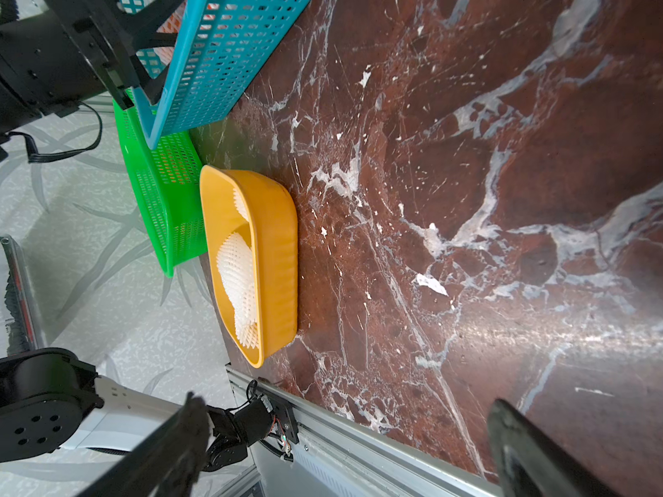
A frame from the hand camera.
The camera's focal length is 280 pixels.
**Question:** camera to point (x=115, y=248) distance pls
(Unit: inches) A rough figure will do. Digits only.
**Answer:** 29

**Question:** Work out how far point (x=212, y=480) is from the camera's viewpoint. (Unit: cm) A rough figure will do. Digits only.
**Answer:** 76

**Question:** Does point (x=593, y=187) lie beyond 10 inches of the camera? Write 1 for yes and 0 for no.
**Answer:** 0

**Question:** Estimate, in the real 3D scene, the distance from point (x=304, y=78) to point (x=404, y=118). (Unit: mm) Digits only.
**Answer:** 128

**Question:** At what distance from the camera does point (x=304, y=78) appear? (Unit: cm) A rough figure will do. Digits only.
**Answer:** 27

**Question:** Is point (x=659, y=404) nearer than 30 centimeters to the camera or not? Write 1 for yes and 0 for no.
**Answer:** 1

